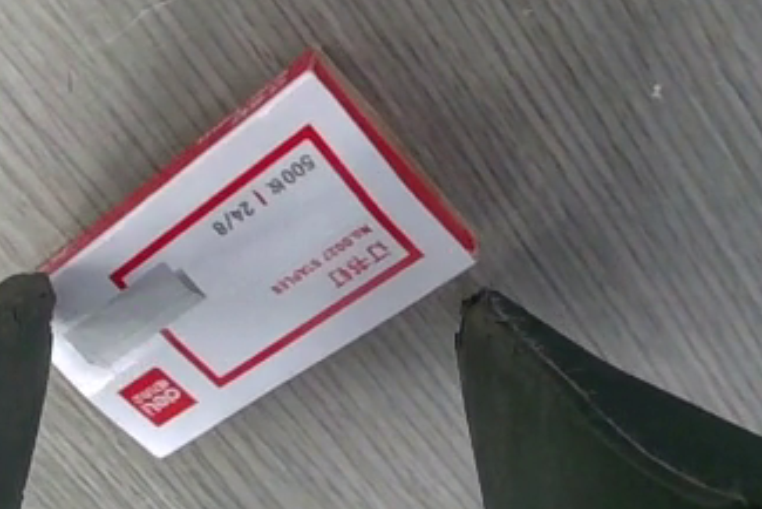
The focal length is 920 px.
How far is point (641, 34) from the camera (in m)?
0.130
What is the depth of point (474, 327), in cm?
13.8
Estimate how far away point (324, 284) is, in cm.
14.2
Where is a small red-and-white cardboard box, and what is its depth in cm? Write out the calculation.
Position in the image: (294, 228)
Endpoints: (162, 172), (315, 362)
Span in the image = sqrt((315 - 162)^2 + (362 - 172)^2) = 244 px
Real span: about 4.0 cm
Depth = focal length * real span / span in the image = 920 * 4.0 / 244 = 15.1 cm
